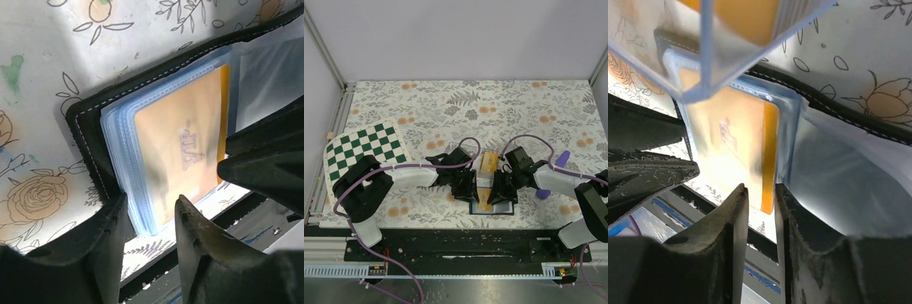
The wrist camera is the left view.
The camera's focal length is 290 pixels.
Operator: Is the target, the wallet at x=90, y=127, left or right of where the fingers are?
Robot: Left
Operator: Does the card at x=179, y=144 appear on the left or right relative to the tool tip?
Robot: Right
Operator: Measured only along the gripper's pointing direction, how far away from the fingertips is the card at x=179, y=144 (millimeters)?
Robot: 21 mm
